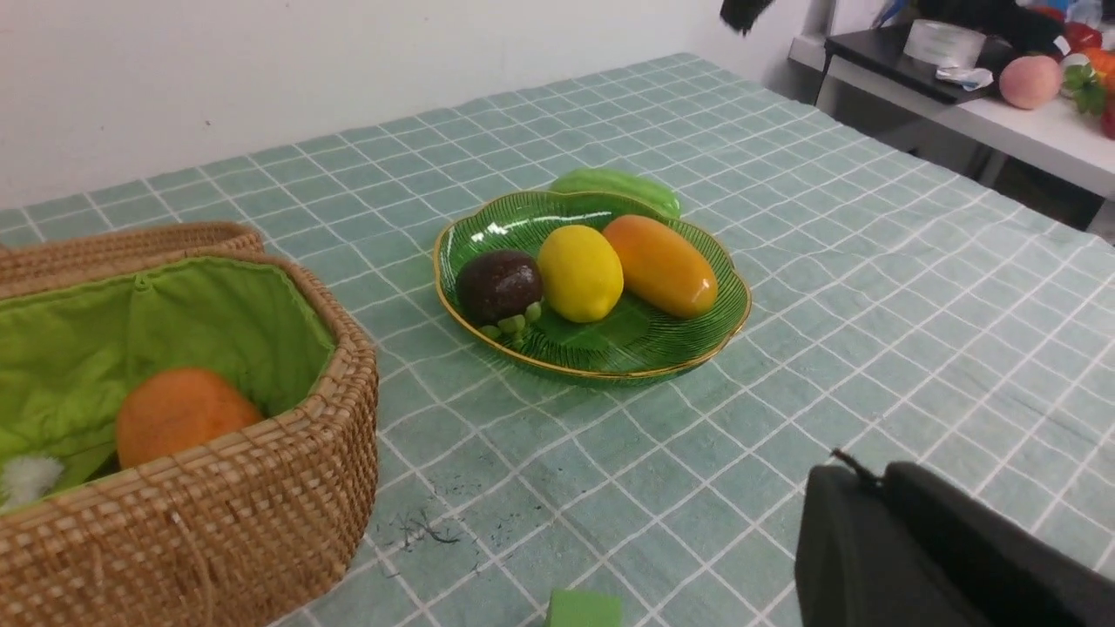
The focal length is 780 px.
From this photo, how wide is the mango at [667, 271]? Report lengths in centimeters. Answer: 5.8cm
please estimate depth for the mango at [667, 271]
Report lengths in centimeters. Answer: 59.6cm
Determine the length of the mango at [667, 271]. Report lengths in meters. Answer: 0.105m
